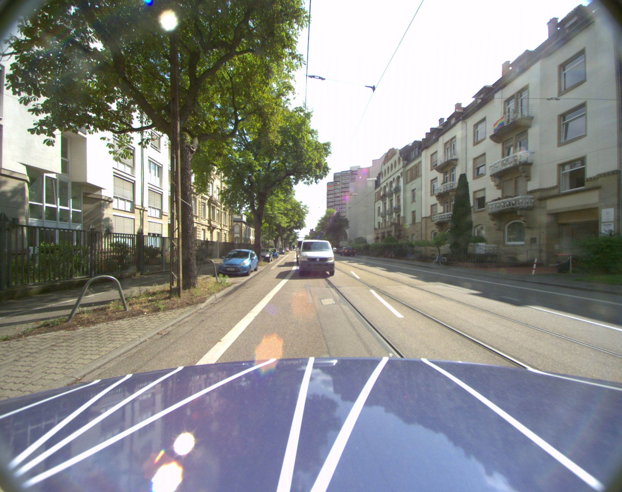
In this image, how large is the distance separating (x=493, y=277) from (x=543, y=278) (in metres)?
2.07

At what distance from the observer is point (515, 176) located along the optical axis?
59.8 feet

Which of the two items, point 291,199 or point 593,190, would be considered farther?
point 291,199

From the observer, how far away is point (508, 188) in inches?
750

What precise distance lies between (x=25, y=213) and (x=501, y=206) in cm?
3102

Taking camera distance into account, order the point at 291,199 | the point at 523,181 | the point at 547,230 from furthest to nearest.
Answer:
the point at 291,199
the point at 523,181
the point at 547,230

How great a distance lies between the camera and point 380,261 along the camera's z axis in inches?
1014

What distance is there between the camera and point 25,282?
655cm

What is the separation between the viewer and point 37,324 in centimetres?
457

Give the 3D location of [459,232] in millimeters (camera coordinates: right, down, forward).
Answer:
(11765, -1290, 17443)

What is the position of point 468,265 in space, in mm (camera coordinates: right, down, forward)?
(11584, 1235, 16177)

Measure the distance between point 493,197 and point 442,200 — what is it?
6.62 metres

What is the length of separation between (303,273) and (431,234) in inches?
1018

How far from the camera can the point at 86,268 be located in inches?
313

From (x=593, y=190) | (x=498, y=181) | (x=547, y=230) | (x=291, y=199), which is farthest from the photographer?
(x=291, y=199)

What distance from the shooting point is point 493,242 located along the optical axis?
20487 mm

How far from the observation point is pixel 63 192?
48.6 ft

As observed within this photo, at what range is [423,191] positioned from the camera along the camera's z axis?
31.7 metres

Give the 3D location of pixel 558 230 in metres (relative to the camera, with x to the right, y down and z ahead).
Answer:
(18.04, -1.28, 16.04)

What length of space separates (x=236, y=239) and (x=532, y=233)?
51.8 m

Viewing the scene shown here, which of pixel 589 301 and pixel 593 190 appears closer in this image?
pixel 589 301

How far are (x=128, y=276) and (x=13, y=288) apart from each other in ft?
11.6

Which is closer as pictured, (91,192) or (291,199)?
(91,192)
